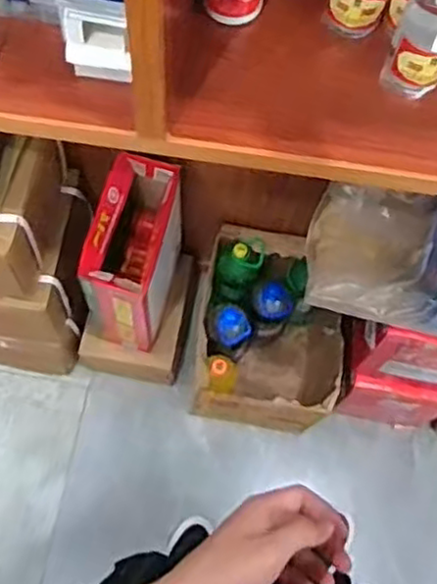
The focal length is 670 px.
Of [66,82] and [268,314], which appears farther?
[268,314]

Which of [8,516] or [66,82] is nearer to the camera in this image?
[66,82]

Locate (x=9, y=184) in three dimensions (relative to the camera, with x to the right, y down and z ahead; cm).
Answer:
(-34.5, -17.9, 108.1)

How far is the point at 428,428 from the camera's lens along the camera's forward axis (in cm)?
167.6

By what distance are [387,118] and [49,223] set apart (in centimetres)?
72.5

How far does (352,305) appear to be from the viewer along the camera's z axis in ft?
3.763

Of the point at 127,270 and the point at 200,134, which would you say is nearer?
the point at 200,134

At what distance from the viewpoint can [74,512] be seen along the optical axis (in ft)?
5.326

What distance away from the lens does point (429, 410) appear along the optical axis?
1.552 metres

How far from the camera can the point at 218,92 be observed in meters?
0.788

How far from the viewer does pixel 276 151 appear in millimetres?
760

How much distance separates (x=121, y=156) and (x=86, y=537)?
88.5 cm

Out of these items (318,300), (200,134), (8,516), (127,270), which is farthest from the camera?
(8,516)

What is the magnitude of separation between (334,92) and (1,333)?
1.027 meters

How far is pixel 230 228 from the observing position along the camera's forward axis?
5.040 ft

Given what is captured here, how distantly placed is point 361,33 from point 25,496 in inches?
50.51

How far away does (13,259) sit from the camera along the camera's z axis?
109.4 centimetres

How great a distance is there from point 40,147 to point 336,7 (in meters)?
0.580

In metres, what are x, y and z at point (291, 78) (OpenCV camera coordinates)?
(0.092, -0.266, 0.805)

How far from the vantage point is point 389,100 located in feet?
2.642

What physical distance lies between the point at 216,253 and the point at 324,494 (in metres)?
0.610

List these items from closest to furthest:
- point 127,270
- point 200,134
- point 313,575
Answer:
point 313,575 → point 200,134 → point 127,270

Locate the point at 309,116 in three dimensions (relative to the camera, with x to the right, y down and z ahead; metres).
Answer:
(0.111, -0.215, 0.797)
